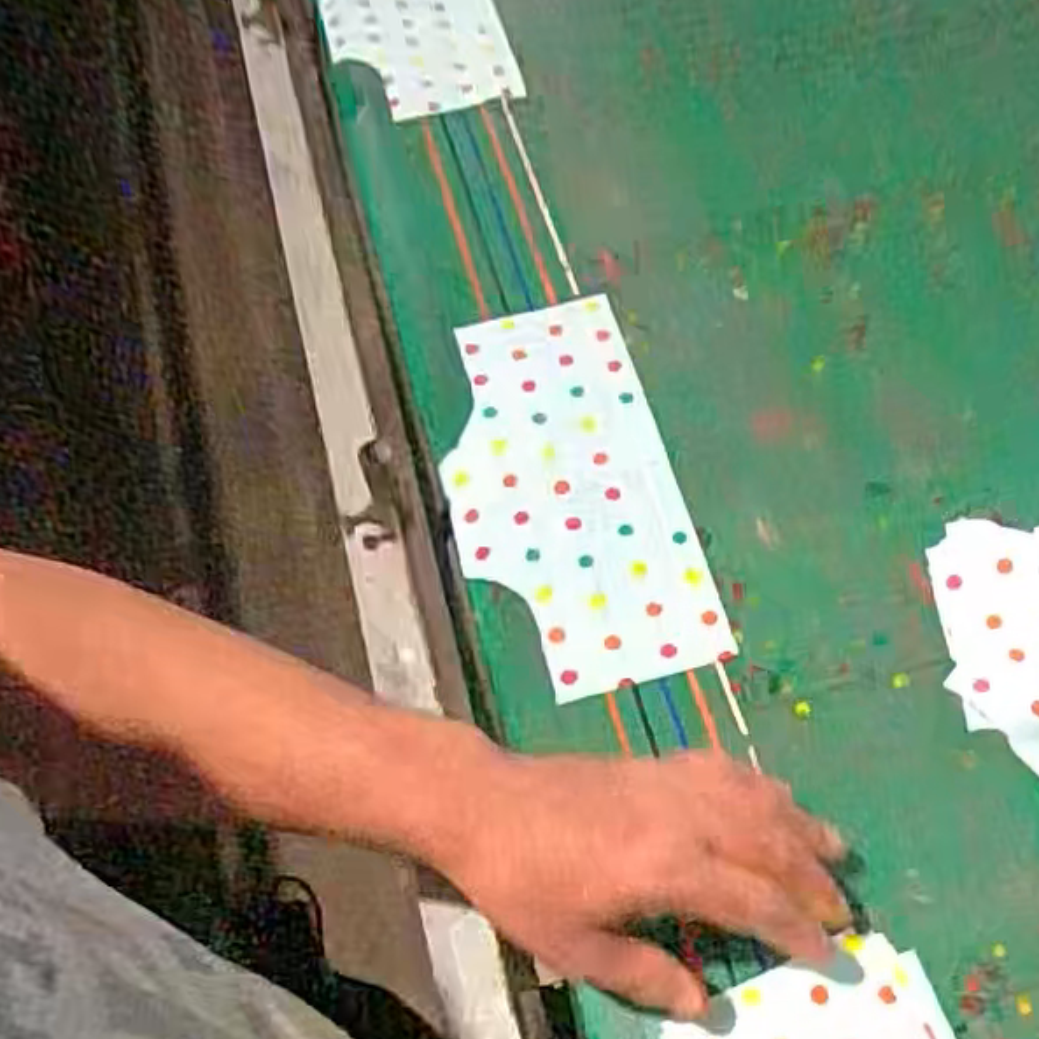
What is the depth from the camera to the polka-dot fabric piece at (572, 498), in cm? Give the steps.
Edge pixels: (491, 319), (626, 688)
True size parallel to the image plane ≈ 23.6 cm
Size in pixels = √((626 - 491)² + (688 - 319)²) = 393 px
Focal length ≈ 1110 px
Depth = focal length × true size / size in pixels = 1110 × 23.6 / 393 = 66.7 cm
